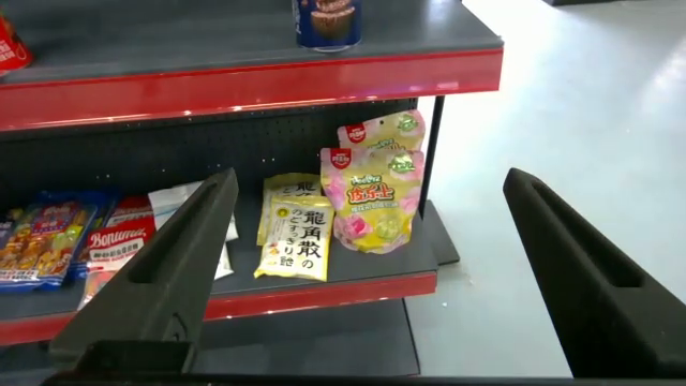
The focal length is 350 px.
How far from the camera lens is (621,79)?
6.876 ft

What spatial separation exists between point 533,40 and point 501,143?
1.173m

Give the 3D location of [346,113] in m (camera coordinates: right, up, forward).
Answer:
(0.009, 0.174, 0.751)

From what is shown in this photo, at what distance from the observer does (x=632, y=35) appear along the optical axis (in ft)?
8.015

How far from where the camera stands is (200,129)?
2.403 feet

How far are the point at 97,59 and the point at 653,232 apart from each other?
1812 millimetres

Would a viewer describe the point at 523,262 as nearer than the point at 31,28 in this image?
No

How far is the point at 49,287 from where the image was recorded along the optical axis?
637 millimetres

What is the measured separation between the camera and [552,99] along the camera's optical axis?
1.968m

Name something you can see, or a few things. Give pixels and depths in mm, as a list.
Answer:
- pink-green bag (378,188): 600 mm
- yellow bag (297,227): 695 mm
- blue can (327,23): 316 mm

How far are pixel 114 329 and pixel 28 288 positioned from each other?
785 millimetres

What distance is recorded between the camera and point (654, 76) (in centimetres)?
211.5

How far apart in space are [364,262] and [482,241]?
2.750 feet

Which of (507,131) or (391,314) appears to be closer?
(391,314)

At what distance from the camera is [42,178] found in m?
0.763

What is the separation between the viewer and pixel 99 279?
0.638 metres

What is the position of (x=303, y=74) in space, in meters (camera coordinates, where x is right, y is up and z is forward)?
(-0.036, 0.112, 0.329)
